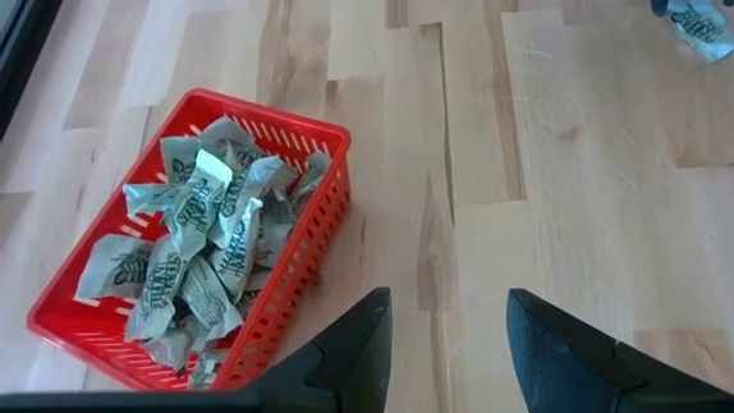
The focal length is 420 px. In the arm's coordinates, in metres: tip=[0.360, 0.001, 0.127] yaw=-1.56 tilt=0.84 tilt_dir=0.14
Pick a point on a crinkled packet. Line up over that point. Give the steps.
Crinkled packet: at (115, 272)
Going straight down, the gripper lands at: (465, 375)
Offset right in the image ≈ -0.174 m
Offset up in the image ≈ 0.046 m
Image right, in the arm's axes = (cos(yaw), sin(yaw)) = (cos(-1.56), sin(-1.56)) = (0.011, -1.000)
Image up, in the arm's axes = (-sin(yaw), cos(yaw)) = (1.000, 0.011)
Move = offset right * image right + offset up * image up = -0.174 * (0.011, -1.000) + 0.046 * (1.000, 0.011) = (0.044, 0.175) m
Goal = tip + move = (0.360, 0.001) + (0.044, 0.175) = (0.404, 0.176) m
Distance to move = sqrt(0.044^2 + 0.175^2) = 0.180 m
Lined up before the move (within 0.02 m)? 0.180 >= 0.02, so no
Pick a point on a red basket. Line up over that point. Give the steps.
Red basket: at (81, 324)
Going straight down, the gripper lands at: (465, 375)
Offset right in the image ≈ -0.195 m
Offset up in the image ≈ 0.023 m
Image right, in the arm's axes = (cos(yaw), sin(yaw)) = (cos(-1.56), sin(-1.56)) = (0.011, -1.000)
Image up, in the arm's axes = (-sin(yaw), cos(yaw)) = (1.000, 0.011)
Move = offset right * image right + offset up * image up = -0.195 * (0.011, -1.000) + 0.023 * (1.000, 0.011) = (0.021, 0.195) m
Goal = tip + move = (0.360, 0.001) + (0.021, 0.195) = (0.381, 0.196) m
Distance to move = sqrt(0.021^2 + 0.195^2) = 0.196 m
Lined up before the move (within 0.02 m)? 0.196 >= 0.02, so no
